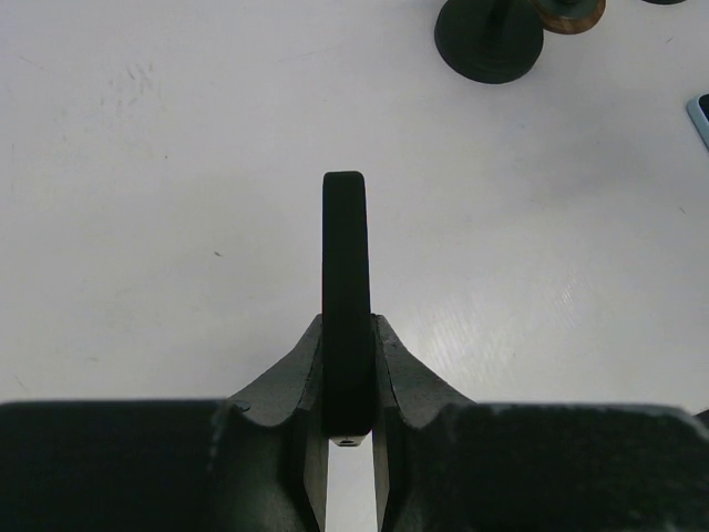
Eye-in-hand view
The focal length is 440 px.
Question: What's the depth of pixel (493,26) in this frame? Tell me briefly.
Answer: Roughly 43.3 cm.

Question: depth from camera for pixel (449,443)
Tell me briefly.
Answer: 3.8 cm or so.

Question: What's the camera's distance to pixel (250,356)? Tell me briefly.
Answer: Maybe 35.7 cm.

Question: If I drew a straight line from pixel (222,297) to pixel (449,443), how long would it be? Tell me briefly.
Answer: 35.2 cm or so.

